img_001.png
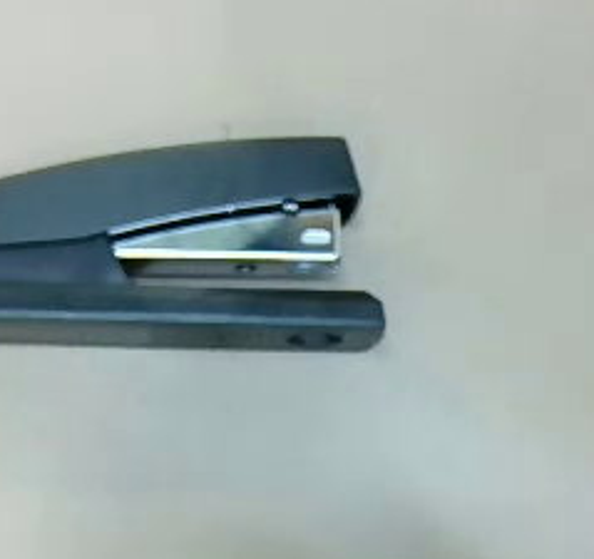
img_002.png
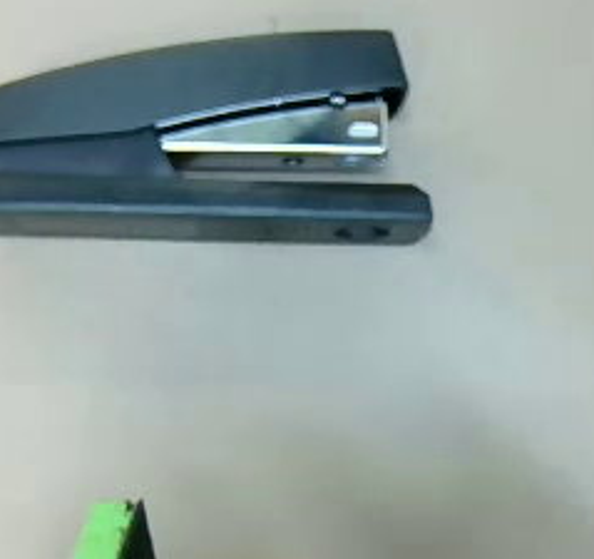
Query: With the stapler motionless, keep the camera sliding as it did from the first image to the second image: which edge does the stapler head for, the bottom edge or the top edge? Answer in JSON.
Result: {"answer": "the top edge"}
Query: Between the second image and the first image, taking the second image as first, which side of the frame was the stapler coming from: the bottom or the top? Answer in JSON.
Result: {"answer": "the top"}
